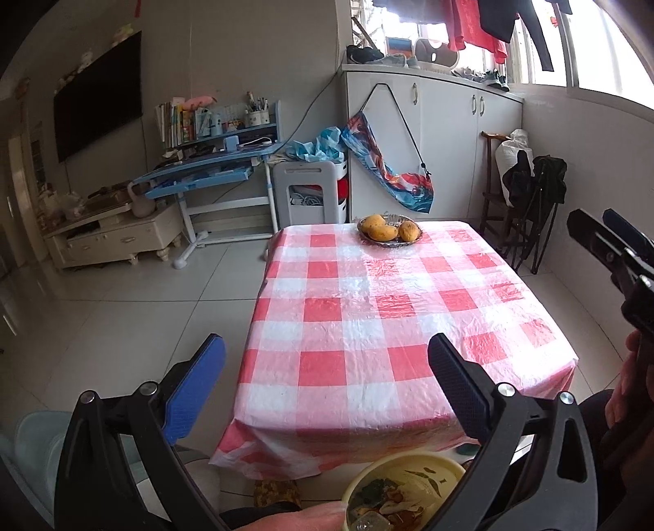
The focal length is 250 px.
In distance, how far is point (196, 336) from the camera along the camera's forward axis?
2.930 ft

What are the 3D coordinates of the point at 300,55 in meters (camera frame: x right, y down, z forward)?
(-0.146, -1.247, 1.105)

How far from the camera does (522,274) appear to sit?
108.7cm

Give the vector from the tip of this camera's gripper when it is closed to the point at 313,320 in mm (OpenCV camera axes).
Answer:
(-16, 46, 231)

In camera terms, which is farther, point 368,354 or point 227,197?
point 227,197

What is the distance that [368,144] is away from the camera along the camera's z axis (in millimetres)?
1189

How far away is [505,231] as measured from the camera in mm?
1179

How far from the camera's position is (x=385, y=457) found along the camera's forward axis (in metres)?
0.312

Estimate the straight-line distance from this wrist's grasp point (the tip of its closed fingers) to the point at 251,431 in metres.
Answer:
0.200

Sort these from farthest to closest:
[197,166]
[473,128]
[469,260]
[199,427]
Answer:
[473,128], [197,166], [199,427], [469,260]

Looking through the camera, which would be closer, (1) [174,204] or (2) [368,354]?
(2) [368,354]

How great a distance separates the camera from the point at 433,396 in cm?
24.1

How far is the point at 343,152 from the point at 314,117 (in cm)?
34.5

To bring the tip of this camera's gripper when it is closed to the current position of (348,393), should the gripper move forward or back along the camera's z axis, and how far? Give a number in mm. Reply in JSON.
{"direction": "forward", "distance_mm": 127}

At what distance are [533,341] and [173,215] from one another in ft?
5.840

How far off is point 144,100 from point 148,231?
0.970 metres

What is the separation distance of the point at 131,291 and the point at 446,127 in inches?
81.07

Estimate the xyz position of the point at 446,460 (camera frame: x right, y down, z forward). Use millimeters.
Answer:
(200, 323, 285)

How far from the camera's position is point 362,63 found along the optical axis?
1153 millimetres

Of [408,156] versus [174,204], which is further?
[174,204]

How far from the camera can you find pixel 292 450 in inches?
10.89

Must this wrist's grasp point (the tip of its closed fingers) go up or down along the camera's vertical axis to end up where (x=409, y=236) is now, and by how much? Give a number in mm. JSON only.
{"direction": "up", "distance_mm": 99}

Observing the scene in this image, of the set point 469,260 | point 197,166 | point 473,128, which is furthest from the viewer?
point 473,128

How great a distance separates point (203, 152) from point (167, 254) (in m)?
0.686

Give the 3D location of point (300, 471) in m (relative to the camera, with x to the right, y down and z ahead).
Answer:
(-0.043, 0.352, 0.323)

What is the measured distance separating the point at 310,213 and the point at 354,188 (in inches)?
11.13

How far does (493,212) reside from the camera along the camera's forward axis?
4.518ft
